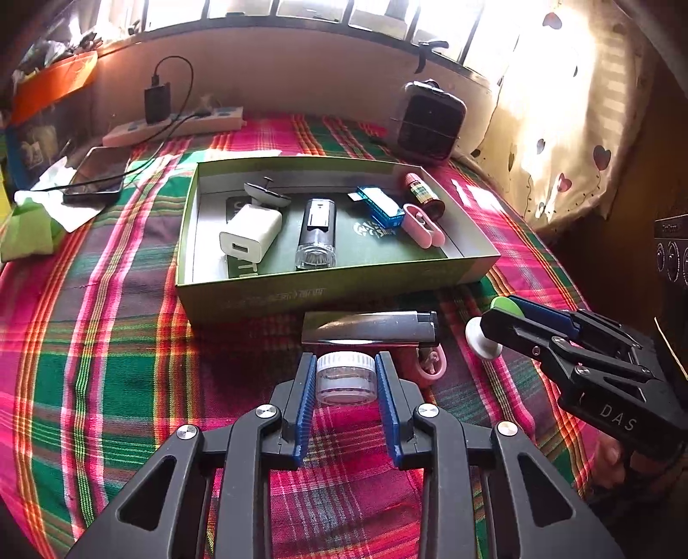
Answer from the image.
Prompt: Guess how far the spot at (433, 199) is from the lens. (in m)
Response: 0.240

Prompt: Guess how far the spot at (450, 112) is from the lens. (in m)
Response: 0.325

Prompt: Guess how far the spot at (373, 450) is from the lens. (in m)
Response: 0.121

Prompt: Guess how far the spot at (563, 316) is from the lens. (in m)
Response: 0.128

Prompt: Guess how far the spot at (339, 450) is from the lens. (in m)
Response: 0.118

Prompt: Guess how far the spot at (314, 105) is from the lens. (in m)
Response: 0.448

